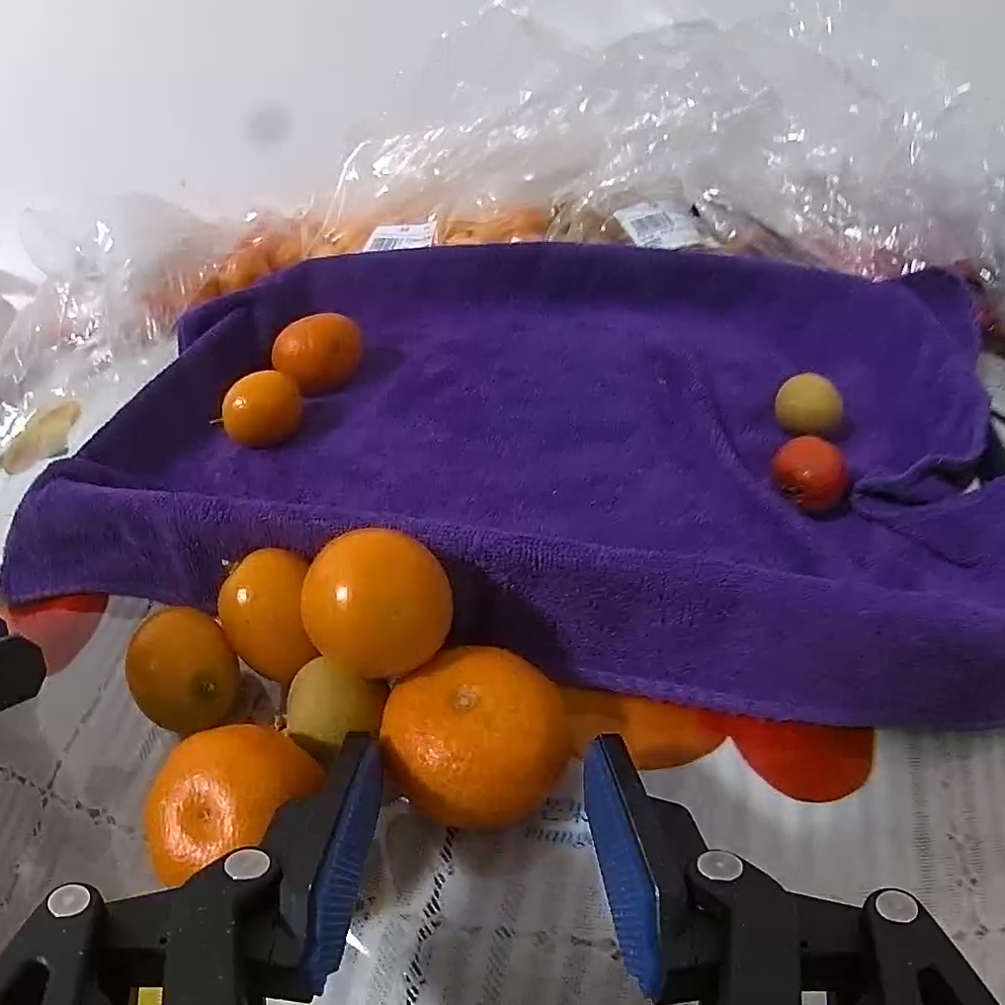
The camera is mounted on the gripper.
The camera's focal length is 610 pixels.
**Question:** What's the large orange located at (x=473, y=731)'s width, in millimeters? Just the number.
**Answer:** 37

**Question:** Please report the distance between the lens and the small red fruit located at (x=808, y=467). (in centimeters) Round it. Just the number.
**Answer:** 16

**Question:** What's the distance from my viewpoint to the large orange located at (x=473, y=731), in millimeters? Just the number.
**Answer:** 115

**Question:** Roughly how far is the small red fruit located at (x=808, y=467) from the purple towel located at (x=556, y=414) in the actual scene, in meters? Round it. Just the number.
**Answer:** 0.10

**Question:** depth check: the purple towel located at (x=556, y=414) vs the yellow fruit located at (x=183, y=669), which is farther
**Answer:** purple towel

